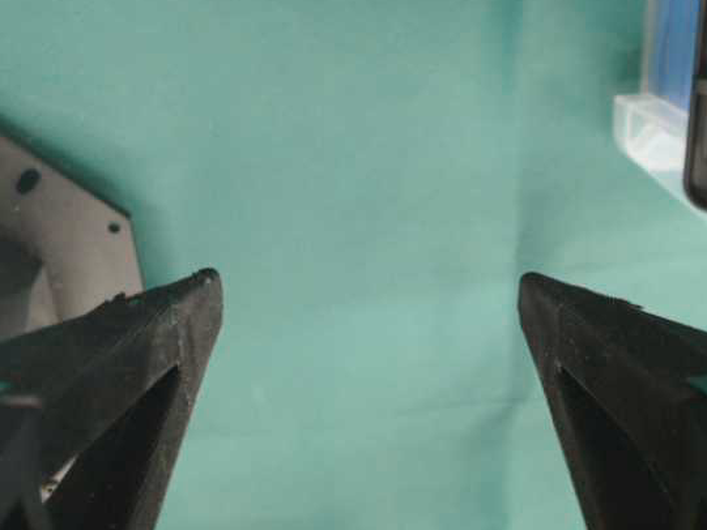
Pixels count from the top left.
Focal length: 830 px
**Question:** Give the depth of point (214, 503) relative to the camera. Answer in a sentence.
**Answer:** The z-distance from the camera to point (214, 503) is 47.3 cm.

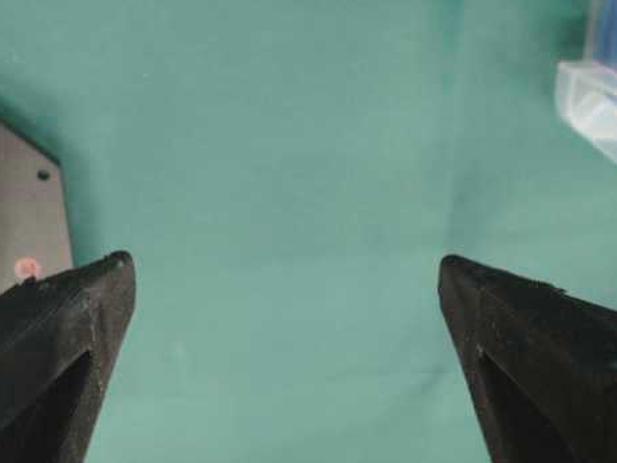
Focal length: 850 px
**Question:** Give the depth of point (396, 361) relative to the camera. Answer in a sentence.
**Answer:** The z-distance from the camera to point (396, 361) is 46.5 cm.

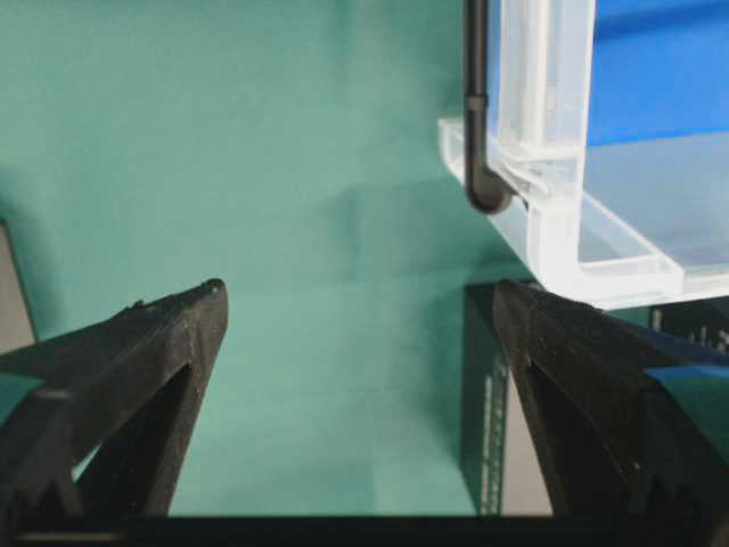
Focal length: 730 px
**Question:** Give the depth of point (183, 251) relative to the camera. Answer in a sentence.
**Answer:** The z-distance from the camera to point (183, 251) is 40.2 cm.

